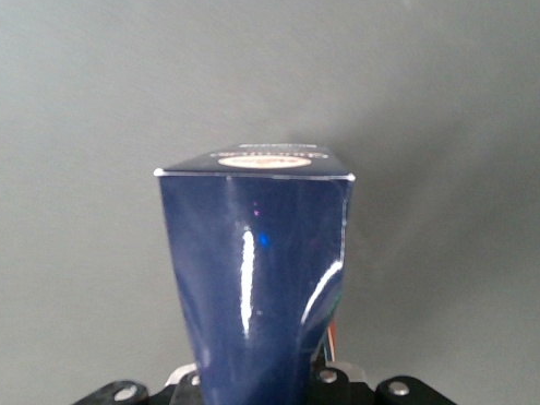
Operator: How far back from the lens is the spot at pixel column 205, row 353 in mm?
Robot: roughly 90 millimeters
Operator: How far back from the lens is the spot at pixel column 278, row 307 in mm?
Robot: roughly 87 millimeters
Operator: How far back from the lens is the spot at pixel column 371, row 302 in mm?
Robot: roughly 275 millimeters
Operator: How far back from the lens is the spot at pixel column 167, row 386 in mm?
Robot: roughly 121 millimeters
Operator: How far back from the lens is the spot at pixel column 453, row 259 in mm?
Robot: roughly 265 millimeters
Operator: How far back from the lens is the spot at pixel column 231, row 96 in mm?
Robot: roughly 252 millimeters
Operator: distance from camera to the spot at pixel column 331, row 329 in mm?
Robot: roughly 267 millimeters
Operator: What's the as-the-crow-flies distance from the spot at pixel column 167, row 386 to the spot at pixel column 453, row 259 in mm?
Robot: roughly 206 millimeters
